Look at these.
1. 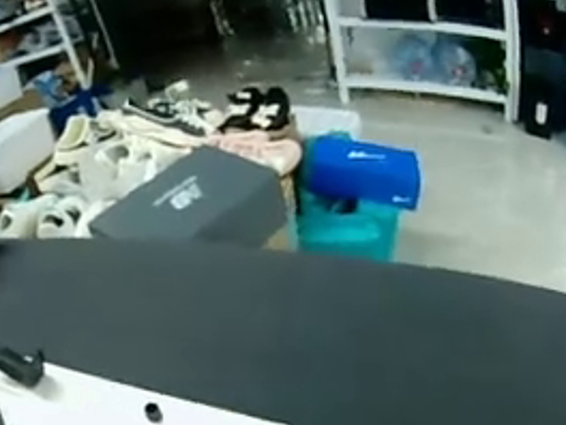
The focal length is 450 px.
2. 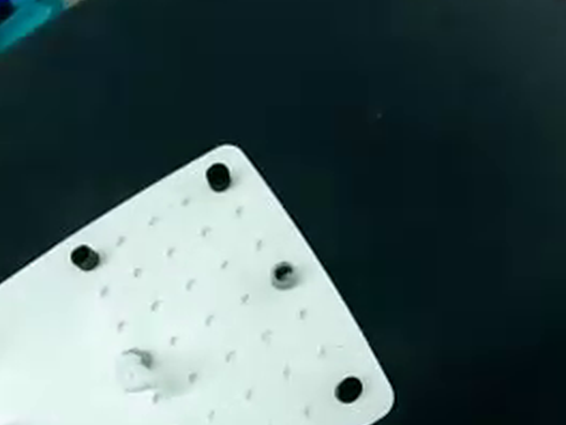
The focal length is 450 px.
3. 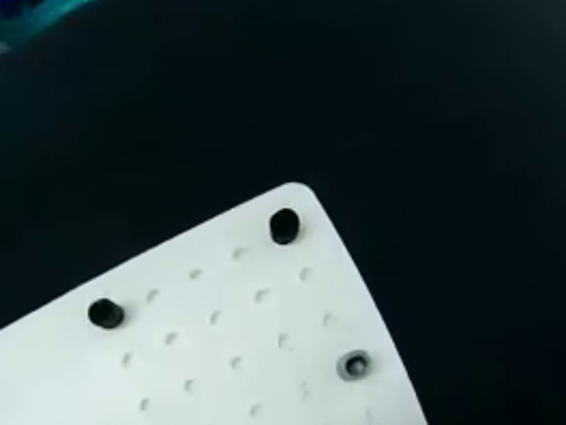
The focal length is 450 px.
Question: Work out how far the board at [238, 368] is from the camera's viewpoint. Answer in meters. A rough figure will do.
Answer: 0.17 m

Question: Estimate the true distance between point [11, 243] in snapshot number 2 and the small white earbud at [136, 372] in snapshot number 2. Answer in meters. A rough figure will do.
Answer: 0.12 m

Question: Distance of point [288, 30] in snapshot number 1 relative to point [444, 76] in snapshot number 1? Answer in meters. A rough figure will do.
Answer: 1.75 m

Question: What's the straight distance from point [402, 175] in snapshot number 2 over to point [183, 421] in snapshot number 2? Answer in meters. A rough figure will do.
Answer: 0.17 m

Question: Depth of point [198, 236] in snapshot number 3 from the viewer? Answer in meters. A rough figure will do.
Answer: 0.19 m

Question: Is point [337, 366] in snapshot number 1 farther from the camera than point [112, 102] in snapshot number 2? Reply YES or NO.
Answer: YES

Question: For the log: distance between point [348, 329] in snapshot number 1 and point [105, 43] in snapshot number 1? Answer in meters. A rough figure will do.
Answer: 3.81 m

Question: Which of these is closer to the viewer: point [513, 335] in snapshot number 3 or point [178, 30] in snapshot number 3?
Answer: Point [513, 335] in snapshot number 3

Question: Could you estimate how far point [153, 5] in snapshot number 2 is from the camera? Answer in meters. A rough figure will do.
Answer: 0.31 m

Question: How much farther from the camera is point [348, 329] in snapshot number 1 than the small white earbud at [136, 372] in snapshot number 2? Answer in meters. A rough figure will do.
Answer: 0.17 m

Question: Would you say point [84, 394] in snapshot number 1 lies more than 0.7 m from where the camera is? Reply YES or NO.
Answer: NO

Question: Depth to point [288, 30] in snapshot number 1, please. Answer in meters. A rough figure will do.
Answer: 4.10 m

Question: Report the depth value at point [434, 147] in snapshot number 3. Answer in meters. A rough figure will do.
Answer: 0.22 m

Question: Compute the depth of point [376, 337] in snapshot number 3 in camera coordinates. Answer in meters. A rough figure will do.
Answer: 0.17 m

